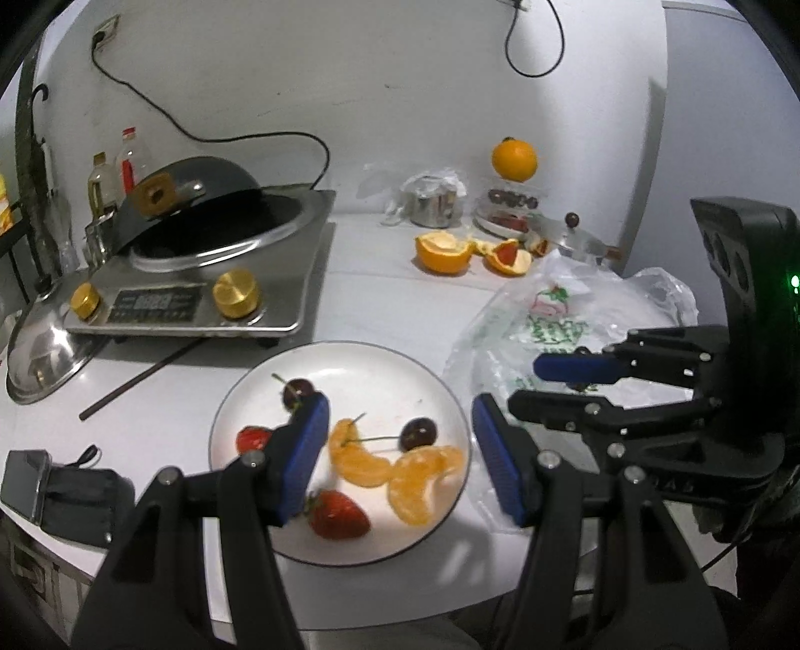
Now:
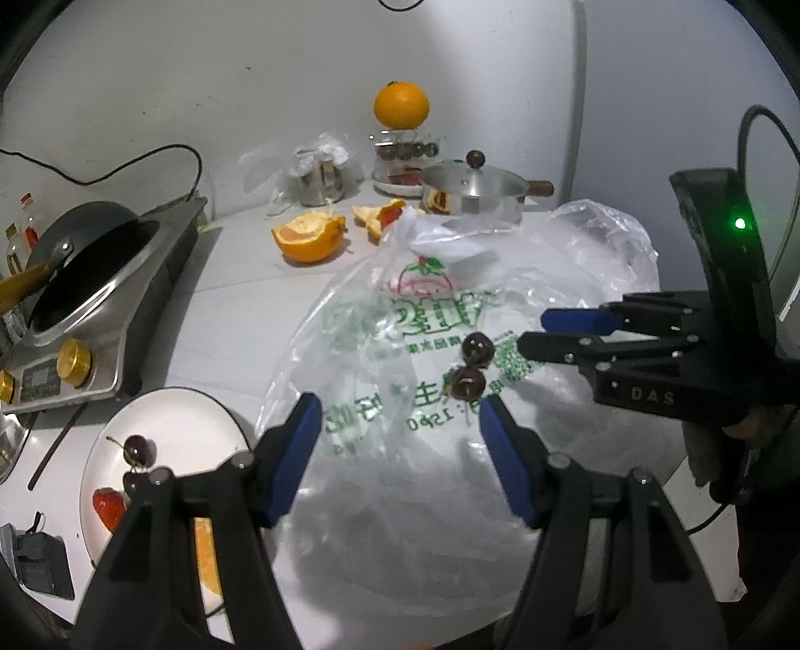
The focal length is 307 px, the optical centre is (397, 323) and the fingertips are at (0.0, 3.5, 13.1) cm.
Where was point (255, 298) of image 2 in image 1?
[396, 290]
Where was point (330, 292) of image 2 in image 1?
[496, 299]
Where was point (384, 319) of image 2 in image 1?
[521, 327]
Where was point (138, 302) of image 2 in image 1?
[311, 262]
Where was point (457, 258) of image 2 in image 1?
[576, 292]
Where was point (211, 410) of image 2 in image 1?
[402, 368]
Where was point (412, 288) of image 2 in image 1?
[540, 309]
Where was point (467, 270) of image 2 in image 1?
[578, 302]
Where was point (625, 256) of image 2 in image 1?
[677, 311]
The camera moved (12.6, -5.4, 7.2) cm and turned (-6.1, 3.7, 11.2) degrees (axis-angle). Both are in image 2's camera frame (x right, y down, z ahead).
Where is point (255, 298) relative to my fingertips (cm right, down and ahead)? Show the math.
Same point in image 1: (396, 290)
Lens distortion: too large to triangulate
Depth ≈ 32.8 cm
Right of the camera ≈ -16.5 cm
Down from the camera ≈ -2.9 cm
From the fingertips = (right, down, depth) - fingertips = (-16.5, -2.9, 32.8) - (0.0, 3.5, 13.1) = (-16.5, -6.4, 19.7) cm
Between the fingers? no
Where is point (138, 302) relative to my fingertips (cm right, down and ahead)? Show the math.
Same point in image 1: (311, 262)
Lens distortion: too large to triangulate
Depth ≈ 20.9 cm
Right of the camera ≈ -24.2 cm
Down from the camera ≈ -1.9 cm
From the fingertips = (right, down, depth) - fingertips = (-24.2, -1.9, 20.9) - (0.0, 3.5, 13.1) = (-24.2, -5.4, 7.8) cm
Between the fingers? no
